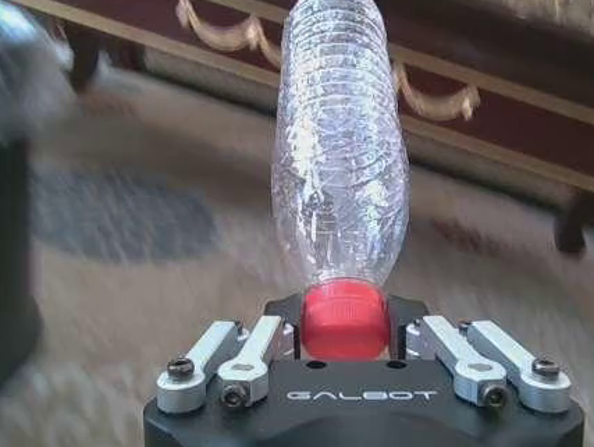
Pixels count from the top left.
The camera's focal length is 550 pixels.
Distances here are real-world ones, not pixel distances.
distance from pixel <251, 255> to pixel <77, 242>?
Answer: 28.4 cm
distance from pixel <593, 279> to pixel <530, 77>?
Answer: 87.2 cm
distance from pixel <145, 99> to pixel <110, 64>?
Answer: 37.3 cm
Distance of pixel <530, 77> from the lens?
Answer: 73.4 cm
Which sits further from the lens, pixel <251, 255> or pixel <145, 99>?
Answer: Pixel <145, 99>
